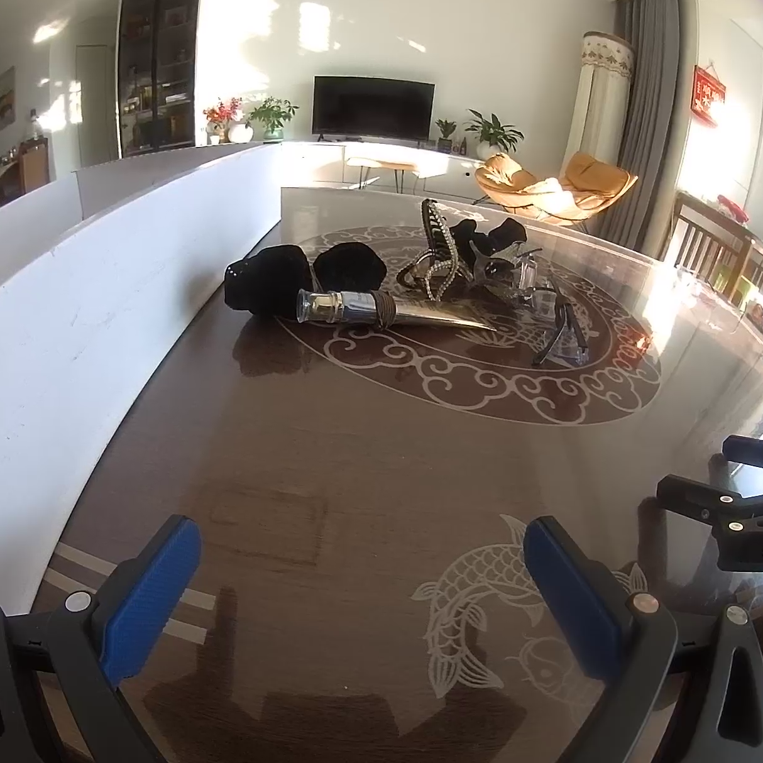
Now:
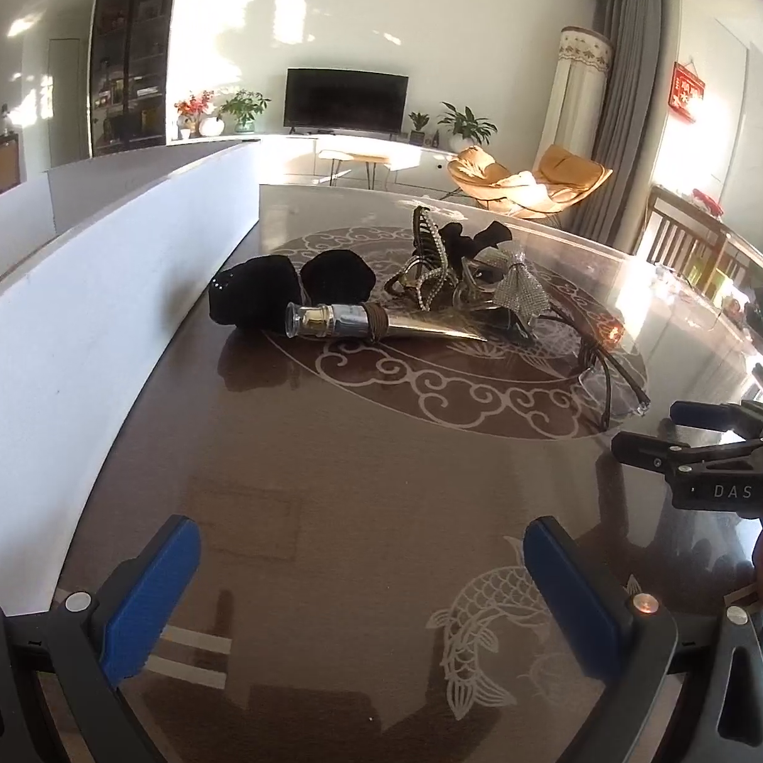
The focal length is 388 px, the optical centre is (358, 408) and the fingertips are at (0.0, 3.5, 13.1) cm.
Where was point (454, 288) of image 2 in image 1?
[467, 281]
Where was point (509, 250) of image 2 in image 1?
[524, 247]
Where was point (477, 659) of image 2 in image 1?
[463, 636]
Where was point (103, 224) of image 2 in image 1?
[118, 213]
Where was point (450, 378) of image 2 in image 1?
[456, 364]
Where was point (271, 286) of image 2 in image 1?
[284, 274]
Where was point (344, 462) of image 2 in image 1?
[345, 436]
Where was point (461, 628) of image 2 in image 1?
[448, 603]
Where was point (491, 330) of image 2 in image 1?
[501, 321]
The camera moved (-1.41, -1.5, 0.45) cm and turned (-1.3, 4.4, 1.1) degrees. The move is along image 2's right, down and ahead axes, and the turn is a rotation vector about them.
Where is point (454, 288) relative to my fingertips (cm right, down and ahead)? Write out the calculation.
In image 1: (467, 281)
Lens distortion: small
With the camera's turn undone = (467, 281) rotated by (1.3, -4.4, -1.1) degrees = (434, 272)
Parallax in x = 434 - 454 = -20 px
Pixels from centre = 434 - 358 = 76 px
Depth = (focal length * move right - pixels from centre * move ahead) / parallax = (388 * (-1.41) - 76 * 0.45) / (-20) = (-547.08 - 34.2) / (-20) = -581.28 / (-20) = 29.1 cm
Right of the camera: about 7.6 cm
Down from the camera: about -9.5 cm
From the fingertips = (right, down, depth) - fingertips = (7.6, -9.5, 29.1) - (0.0, 3.5, 13.1) = (7.6, -13.0, 16.0) cm
Is that point where the fingertips would close? no
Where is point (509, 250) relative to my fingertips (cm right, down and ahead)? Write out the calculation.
In image 1: (524, 247)
Lens distortion: too large to triangulate
Estimated depth: about 26.5 cm
Right of the camera: about 11.6 cm
Down from the camera: about -12.2 cm
From the fingertips = (right, down, depth) - fingertips = (11.6, -12.2, 26.5) - (0.0, 3.5, 13.1) = (11.6, -15.7, 13.4) cm
Is that point where the fingertips would close? no
